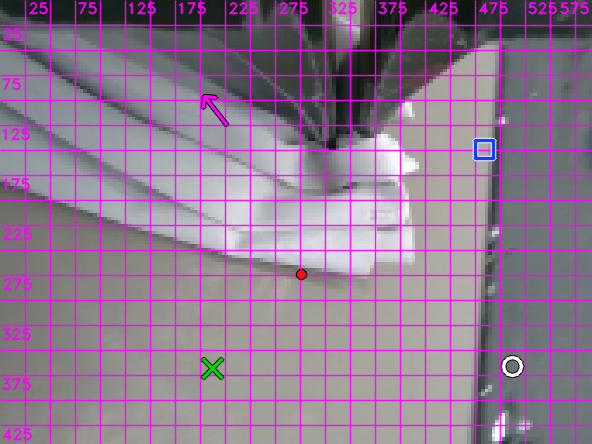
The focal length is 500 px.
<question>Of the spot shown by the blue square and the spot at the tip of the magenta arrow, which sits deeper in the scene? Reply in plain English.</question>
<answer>the spot shown by the blue square</answer>
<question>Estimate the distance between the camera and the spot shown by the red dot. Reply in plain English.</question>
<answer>I'd say 135 millimetres.</answer>
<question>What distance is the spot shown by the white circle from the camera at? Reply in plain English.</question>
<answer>Estimated at 163 millimetres.</answer>
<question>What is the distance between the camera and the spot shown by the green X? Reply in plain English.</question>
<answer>The camera is 117 millimetres from the spot shown by the green X.</answer>
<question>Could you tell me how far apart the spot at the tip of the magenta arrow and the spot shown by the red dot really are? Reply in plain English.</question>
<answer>About 53 millimetres apart.</answer>
